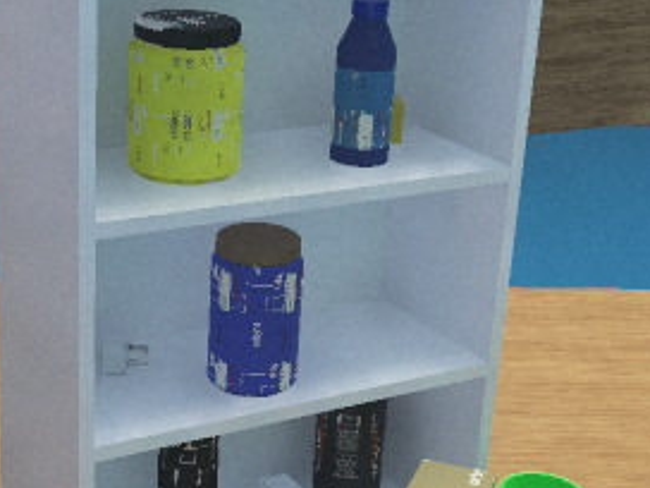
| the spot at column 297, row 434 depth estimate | 1.43 m |
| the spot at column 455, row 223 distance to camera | 1.31 m |
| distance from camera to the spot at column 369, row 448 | 1.37 m |
